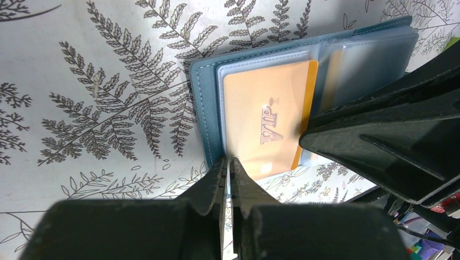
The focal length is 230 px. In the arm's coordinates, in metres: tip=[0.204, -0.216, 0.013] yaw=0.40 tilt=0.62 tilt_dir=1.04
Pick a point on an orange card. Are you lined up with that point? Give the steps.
Orange card: at (266, 116)
Where the gripper would land if lowered straight down: (223, 157)
Gap right in the picture ~ 0.021 m
Gap up in the picture ~ 0.031 m
Picture right, in the arm's axes = (cos(yaw), sin(yaw)) = (cos(0.40), sin(0.40)) = (0.921, 0.389)
Picture up, in the arm's axes = (-sin(yaw), cos(yaw)) = (-0.389, 0.921)
Move = gap right * picture right + gap up * picture up = 0.021 * (0.921, 0.389) + 0.031 * (-0.389, 0.921) = (0.007, 0.037) m
Goal = tip + move = (0.204, -0.216) + (0.007, 0.037) = (0.211, -0.179) m
Length of the move = sqrt(0.007**2 + 0.037**2) = 0.038 m
Lined up (within 0.02 m)? 0.038 >= 0.02, so no
